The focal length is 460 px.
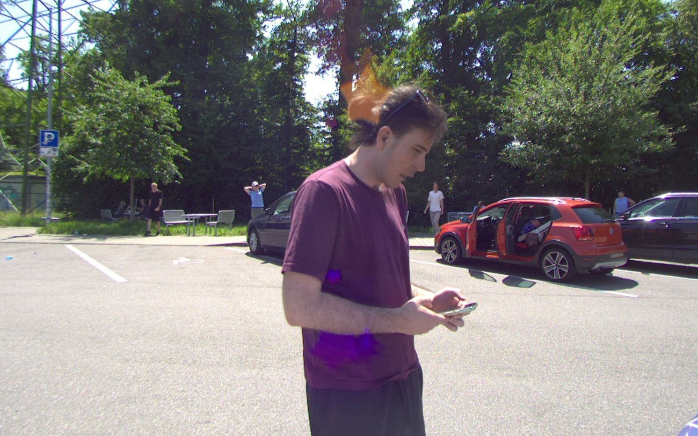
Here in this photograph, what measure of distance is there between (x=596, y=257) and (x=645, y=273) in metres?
1.81

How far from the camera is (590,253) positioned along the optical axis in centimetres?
811

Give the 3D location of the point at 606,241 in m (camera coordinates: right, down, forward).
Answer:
(4.47, 0.37, 8.31)

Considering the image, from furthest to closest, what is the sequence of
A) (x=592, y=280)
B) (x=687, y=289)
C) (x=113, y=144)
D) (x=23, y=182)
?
(x=23, y=182) > (x=113, y=144) > (x=592, y=280) > (x=687, y=289)

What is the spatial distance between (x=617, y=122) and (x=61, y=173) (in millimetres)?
30963

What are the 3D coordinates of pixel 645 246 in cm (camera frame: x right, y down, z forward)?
(614, 54, 995)

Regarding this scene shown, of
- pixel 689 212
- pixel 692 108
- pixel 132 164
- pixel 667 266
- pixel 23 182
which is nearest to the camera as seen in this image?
pixel 689 212

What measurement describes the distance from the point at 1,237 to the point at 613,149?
21095 millimetres

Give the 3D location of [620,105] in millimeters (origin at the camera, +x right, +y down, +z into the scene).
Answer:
(9139, -3674, 15918)

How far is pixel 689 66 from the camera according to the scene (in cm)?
2098

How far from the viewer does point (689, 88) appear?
2099 centimetres

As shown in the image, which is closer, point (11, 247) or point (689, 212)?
point (689, 212)

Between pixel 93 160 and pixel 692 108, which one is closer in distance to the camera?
pixel 93 160

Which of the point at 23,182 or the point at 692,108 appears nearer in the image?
the point at 692,108

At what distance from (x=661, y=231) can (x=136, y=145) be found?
1675cm

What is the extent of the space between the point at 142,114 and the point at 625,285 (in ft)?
55.5

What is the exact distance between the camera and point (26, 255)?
10745 mm

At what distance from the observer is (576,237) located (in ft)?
27.2

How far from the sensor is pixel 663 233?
9635 millimetres

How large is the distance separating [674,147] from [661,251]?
42.6 feet

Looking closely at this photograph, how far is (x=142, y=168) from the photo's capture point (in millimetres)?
17240

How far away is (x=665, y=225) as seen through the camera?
966 centimetres

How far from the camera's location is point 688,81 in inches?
854
